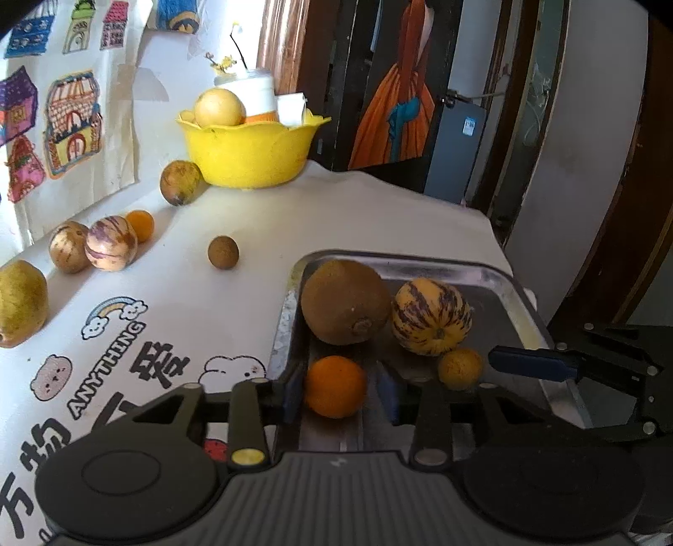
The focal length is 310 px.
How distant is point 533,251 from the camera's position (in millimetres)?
1218

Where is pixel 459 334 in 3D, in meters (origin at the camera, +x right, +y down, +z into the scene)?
(0.074, 0.027, 0.182)

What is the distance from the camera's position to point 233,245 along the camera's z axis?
0.813 ft

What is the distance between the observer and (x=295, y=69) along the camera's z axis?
0.41m

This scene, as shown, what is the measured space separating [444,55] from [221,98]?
3.751ft

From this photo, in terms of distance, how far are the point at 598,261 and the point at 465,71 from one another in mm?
1801

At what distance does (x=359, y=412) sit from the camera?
0.16 meters

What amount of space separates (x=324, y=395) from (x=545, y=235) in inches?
53.29

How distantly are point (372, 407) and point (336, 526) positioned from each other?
0.13 meters

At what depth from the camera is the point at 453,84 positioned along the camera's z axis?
1750mm

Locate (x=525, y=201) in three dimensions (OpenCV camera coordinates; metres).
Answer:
(0.947, -0.462, 1.341)

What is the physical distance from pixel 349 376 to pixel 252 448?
9.1 cm

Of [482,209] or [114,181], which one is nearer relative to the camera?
[114,181]

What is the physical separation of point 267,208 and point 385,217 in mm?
145

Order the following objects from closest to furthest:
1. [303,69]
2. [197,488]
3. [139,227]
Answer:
[197,488] → [139,227] → [303,69]

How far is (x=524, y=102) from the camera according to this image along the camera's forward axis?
1.59 m

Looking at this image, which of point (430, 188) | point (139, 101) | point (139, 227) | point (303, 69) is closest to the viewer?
point (139, 227)

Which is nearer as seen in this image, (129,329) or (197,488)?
(197,488)

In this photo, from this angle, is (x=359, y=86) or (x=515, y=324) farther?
(x=359, y=86)

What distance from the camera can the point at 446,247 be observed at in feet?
1.14

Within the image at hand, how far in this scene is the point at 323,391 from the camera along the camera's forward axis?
5.80 inches

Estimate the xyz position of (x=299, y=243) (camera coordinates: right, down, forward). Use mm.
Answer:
(-38, -47, 299)

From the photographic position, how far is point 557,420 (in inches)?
2.48
